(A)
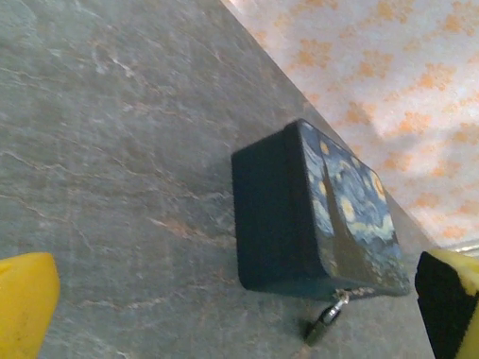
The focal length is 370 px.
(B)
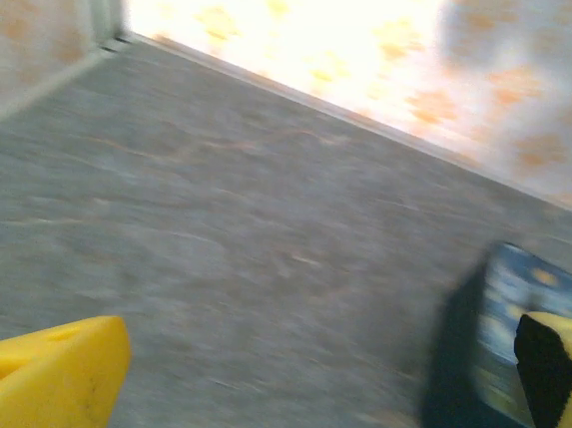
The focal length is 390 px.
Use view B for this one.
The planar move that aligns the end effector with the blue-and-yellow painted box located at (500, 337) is 10.6 cm to the right and 10.5 cm down.
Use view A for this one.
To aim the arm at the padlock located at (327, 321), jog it 7.8 cm to the right and 20.2 cm down.
